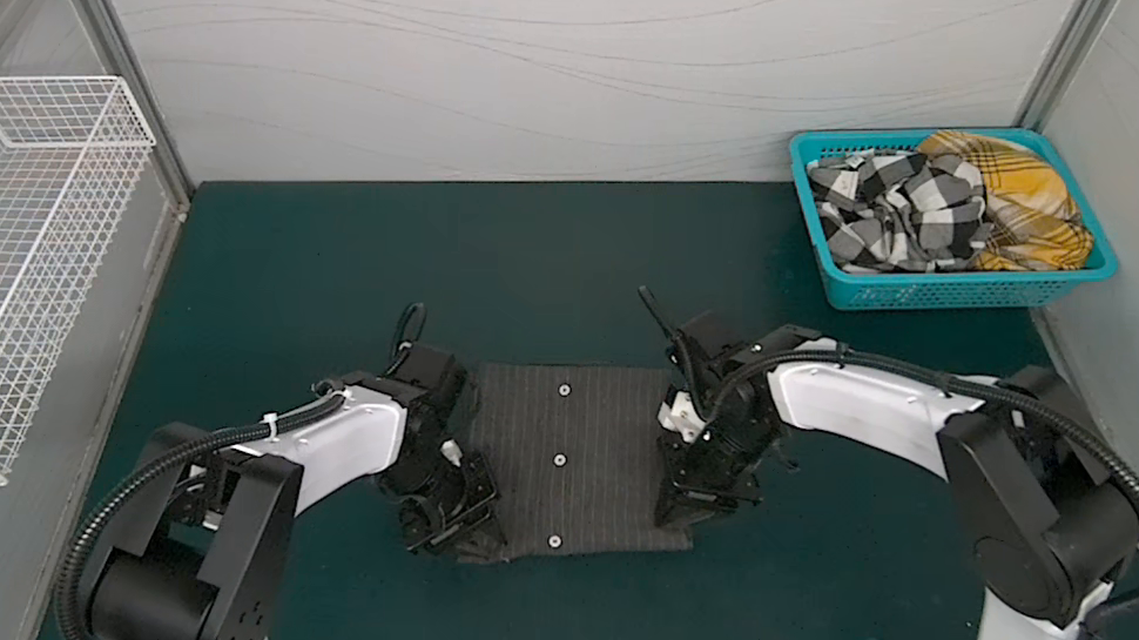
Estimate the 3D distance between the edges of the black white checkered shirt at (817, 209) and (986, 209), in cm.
19.9
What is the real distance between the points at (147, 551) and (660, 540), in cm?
53.2
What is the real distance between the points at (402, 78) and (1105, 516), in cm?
90.7
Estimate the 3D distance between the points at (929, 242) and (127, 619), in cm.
93.7
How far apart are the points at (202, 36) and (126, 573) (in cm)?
78.2
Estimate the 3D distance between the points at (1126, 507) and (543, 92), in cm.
82.5
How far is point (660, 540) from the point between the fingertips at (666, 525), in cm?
3.1
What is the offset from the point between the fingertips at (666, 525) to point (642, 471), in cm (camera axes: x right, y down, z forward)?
-2.2, -5.1, 2.4
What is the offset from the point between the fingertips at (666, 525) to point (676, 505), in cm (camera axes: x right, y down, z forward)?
0.0, -4.4, -8.2
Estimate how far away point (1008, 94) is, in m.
1.171
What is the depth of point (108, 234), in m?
0.750
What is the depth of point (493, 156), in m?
1.232
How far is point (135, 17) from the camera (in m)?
1.058
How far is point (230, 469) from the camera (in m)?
0.520
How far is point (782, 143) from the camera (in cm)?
119.5
